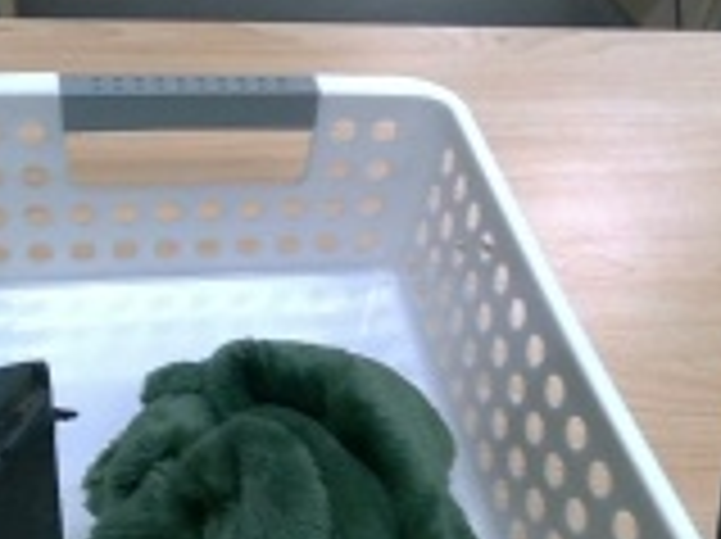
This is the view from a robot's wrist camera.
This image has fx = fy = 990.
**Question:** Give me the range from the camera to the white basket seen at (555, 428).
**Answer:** approximately 25.3 centimeters

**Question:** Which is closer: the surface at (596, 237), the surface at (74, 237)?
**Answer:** the surface at (74, 237)

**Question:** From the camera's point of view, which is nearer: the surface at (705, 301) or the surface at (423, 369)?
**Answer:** the surface at (423, 369)

